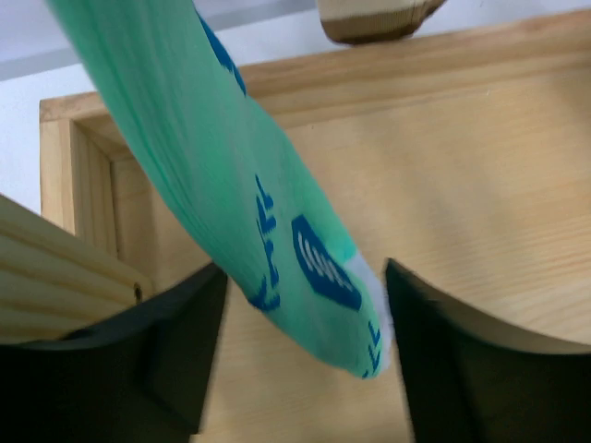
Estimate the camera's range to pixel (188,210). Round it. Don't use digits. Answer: seven centimetres
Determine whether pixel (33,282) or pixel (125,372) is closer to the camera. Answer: pixel (125,372)
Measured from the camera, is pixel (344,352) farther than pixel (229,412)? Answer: no
